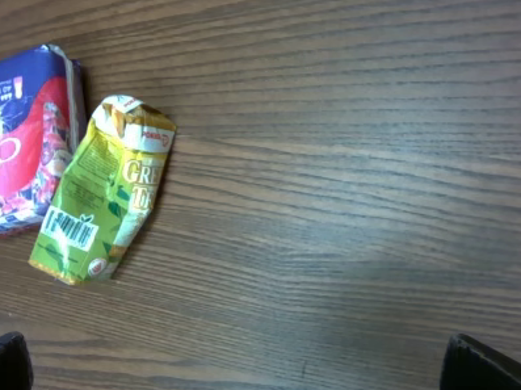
Measure the width of the pale green packet @ x=104, y=196 from the image. Give it in centimeters. 6.3 cm.
